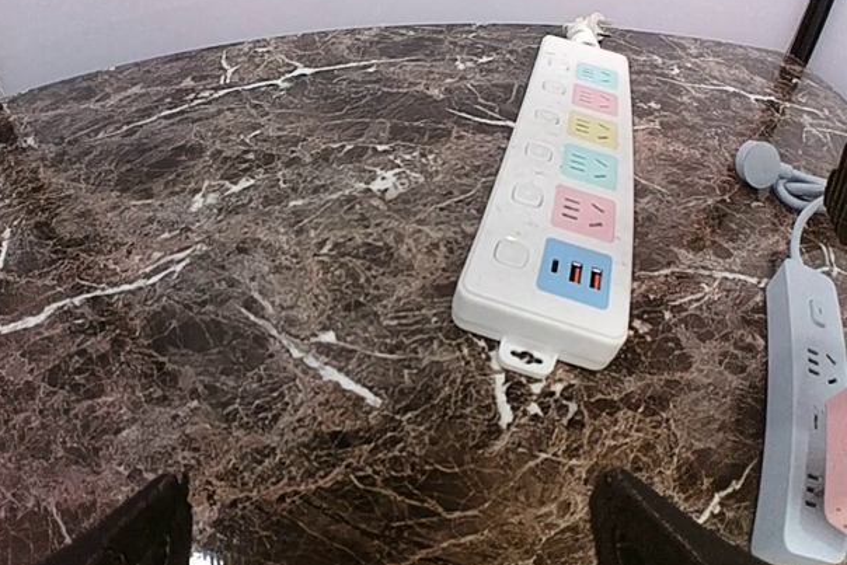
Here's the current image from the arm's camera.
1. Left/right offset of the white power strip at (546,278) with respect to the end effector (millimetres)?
68 millimetres to the right.
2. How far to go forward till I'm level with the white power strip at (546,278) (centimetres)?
12.1 centimetres.
